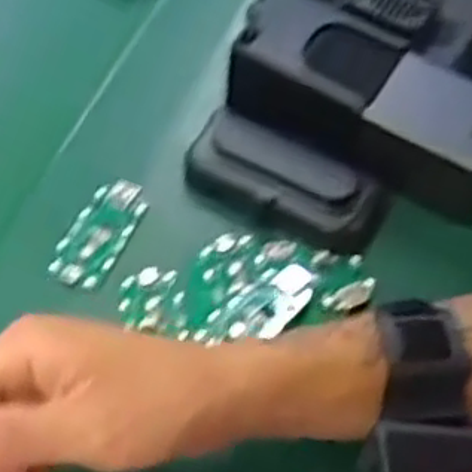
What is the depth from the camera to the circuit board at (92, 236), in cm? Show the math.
Opposite edges: (129, 182), (67, 287)
Physical size parallel to the image plane ≈ 6.5 cm
Apparent size = √((129 - 67)² + (287 - 182)²) = 122 px
Focal length ≈ 900 px
Depth = focal length × physical size / apparent size = 900 × 6.5 / 122 = 48.0 cm
